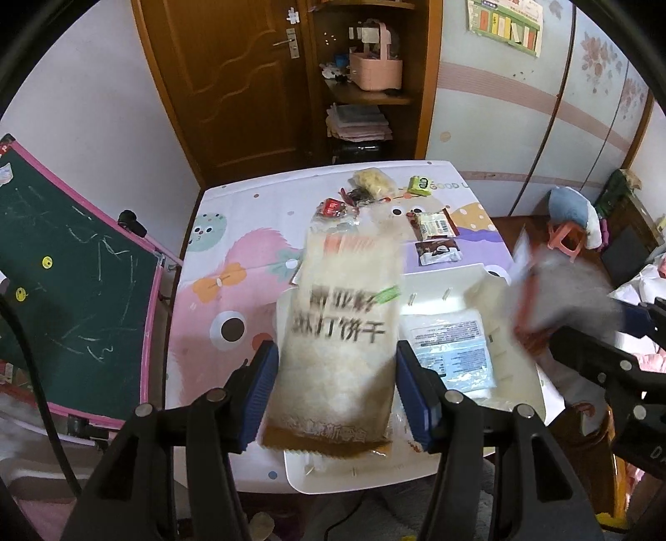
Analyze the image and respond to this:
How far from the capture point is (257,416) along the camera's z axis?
3.20 inches

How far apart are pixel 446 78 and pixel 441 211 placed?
0.65m

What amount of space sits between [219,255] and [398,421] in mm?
425

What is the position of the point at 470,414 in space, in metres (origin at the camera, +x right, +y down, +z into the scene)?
(0.043, 0.041, 0.063)

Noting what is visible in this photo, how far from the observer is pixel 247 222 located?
51.0cm

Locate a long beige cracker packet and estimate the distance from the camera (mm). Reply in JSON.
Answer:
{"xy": [337, 333], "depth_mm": 115}

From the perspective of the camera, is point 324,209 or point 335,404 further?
point 324,209

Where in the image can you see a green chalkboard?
(75, 271)

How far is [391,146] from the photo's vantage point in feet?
3.71

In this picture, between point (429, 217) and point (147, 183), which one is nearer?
point (429, 217)

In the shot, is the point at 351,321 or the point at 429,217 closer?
the point at 351,321

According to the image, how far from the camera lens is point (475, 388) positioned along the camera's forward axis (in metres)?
0.30

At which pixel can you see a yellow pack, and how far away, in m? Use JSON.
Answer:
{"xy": [372, 180], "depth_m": 0.511}

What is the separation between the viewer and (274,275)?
436mm

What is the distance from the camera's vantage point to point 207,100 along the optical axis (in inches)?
42.36

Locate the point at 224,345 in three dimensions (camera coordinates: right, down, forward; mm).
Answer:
(-169, 100, 374)

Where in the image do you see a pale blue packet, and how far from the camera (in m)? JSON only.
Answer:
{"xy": [453, 354], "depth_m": 0.315}

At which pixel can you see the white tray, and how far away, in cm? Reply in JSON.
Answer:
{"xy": [441, 286], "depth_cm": 35.4}

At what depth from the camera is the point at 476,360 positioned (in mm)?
306

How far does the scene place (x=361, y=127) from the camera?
42.53 inches

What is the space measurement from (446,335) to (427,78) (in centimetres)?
86.0

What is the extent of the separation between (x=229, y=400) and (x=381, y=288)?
82 millimetres
